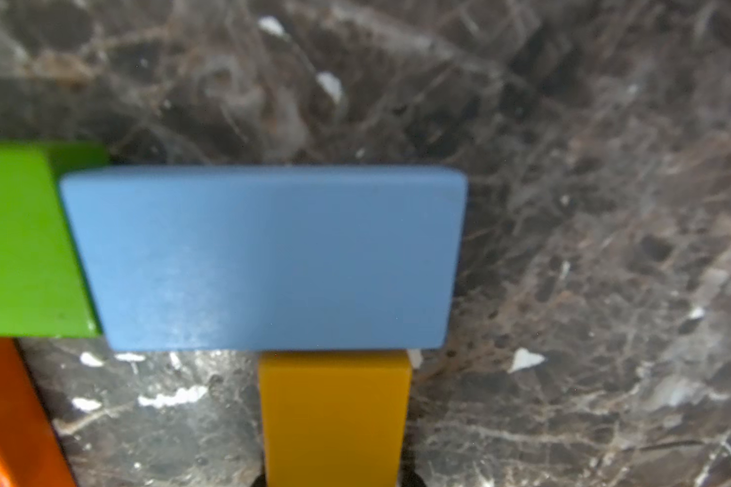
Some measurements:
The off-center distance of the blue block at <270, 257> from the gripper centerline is 1.1 cm to the left.
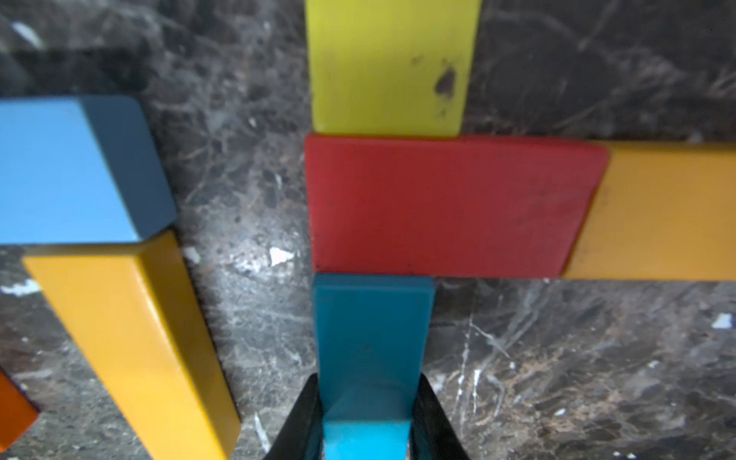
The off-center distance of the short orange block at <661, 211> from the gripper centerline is 6.5 cm to the right.
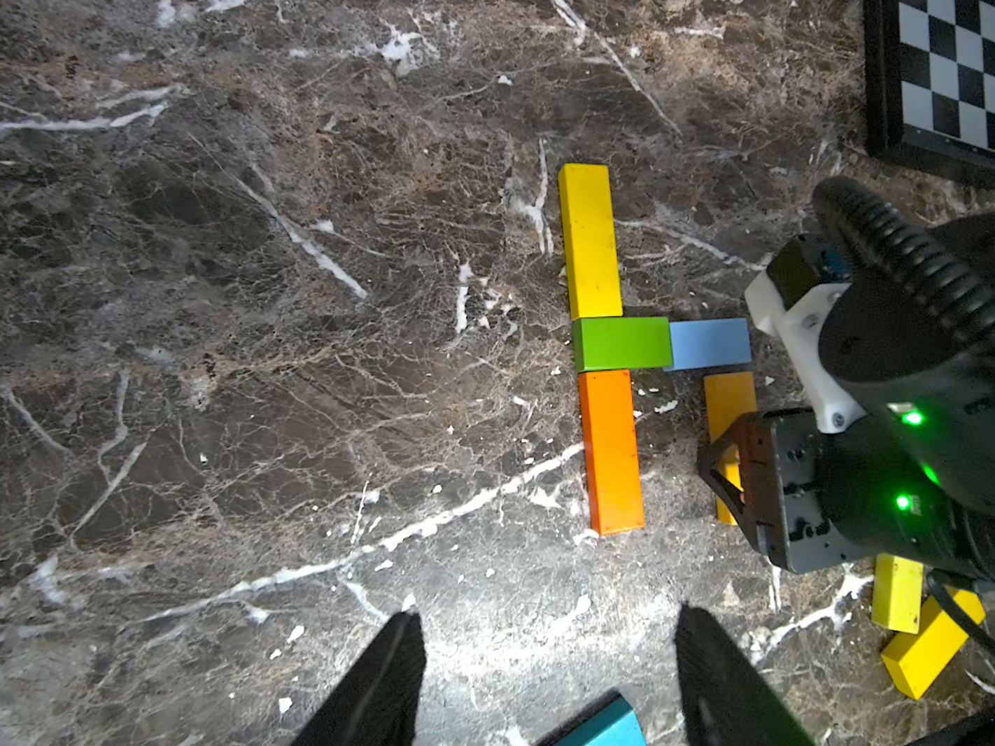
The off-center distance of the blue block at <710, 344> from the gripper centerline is 10.9 cm to the right.
